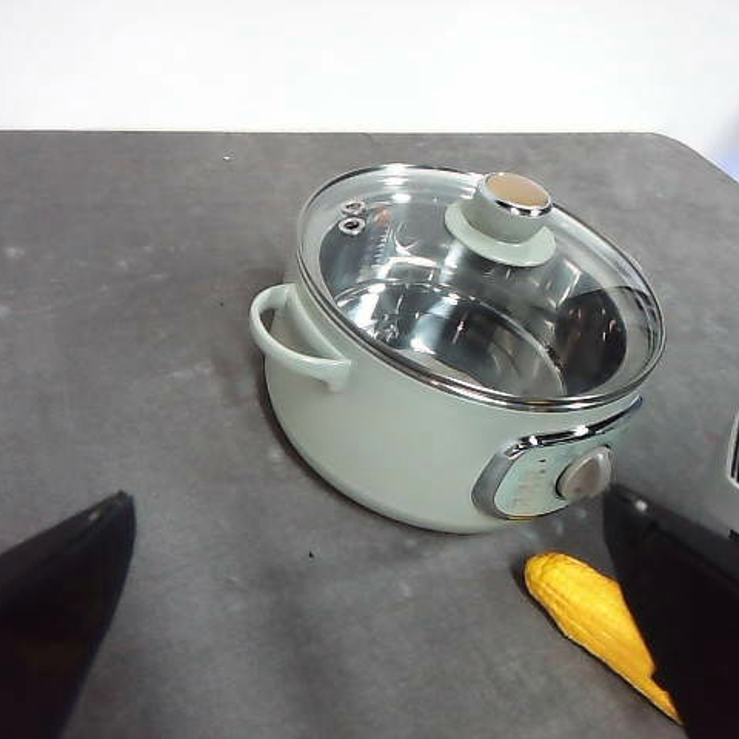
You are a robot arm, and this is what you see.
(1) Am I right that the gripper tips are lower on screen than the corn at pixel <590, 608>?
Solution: No
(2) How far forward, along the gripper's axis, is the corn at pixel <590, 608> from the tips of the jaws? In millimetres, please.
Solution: 212 millimetres
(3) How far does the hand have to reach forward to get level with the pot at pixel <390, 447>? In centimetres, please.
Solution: 23.9 centimetres
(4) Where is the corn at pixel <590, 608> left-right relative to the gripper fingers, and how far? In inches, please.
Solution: Right by 4.9 inches
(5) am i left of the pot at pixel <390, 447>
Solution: Yes
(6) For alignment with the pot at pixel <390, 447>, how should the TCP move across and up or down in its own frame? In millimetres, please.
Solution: Right by 11 millimetres and down by 107 millimetres
